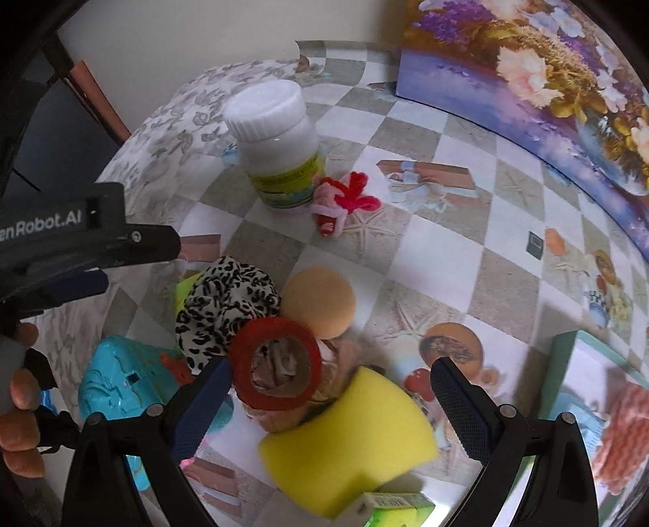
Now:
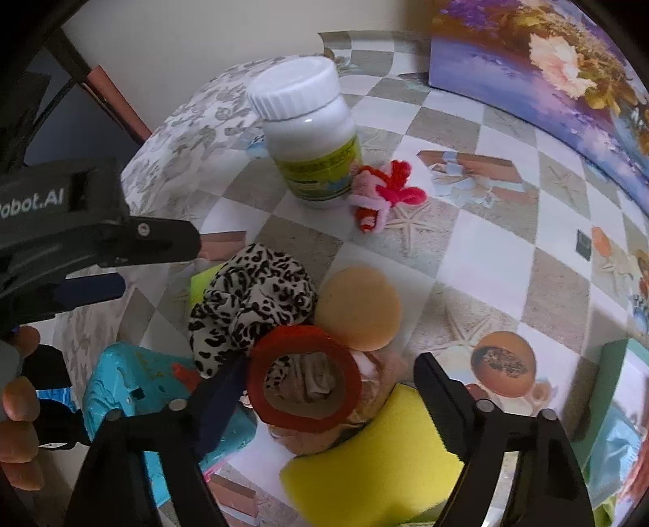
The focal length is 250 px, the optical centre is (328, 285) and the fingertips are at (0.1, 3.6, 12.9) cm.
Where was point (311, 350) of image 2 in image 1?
[281, 339]
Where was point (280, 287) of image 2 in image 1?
[252, 290]
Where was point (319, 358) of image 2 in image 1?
[285, 344]
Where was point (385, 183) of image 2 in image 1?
[343, 193]
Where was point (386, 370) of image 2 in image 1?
[342, 354]
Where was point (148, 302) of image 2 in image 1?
[131, 300]
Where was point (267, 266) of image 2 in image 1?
[238, 274]
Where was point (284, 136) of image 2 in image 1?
[255, 154]
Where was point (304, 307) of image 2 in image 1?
[274, 306]
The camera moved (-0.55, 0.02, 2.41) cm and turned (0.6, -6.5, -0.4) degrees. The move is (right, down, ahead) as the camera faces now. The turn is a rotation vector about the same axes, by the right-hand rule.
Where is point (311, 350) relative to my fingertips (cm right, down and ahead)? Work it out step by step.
Same point in image 1: (281, 339)
Lens distortion: small
Without the rotation = (281, 339) rotated by (-0.6, 6.5, 0.4) degrees = (309, 341)
Parallax in y = 341 - 350 = -9 px, too small to triangulate
Depth ~ 10.8 cm
Right of the camera = (x - centre x) * depth / focal length = (311 - 328) * 10.8 / 250 = -0.7 cm
Down from the camera = (y - centre y) * depth / focal length = (350 - 285) * 10.8 / 250 = 2.8 cm
Offset = (right, down, depth) - fingertips = (-0.7, 2.8, 10.8) - (0.1, 3.6, 12.9) = (-0.8, -0.8, -2.1) cm
Between the fingers? maybe
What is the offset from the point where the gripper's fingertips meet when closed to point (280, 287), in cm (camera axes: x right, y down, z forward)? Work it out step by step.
Same point in image 1: (252, 290)
Lens distortion: small
Without the rotation = (252, 290) rotated by (-0.6, 6.5, 0.4) degrees = (282, 292)
Parallax in y = 292 - 287 = 5 px, too small to triangulate
Depth ~ 12.2 cm
Right of the camera = (x - centre x) * depth / focal length = (280 - 328) * 12.2 / 250 = -2.3 cm
Down from the camera = (y - centre y) * depth / focal length = (287 - 285) * 12.2 / 250 = 0.1 cm
Offset = (right, down, depth) - fingertips = (-2.3, 0.1, 12.2) - (0.1, 3.6, 12.9) = (-2.4, -3.5, -0.7) cm
Between the fingers? no
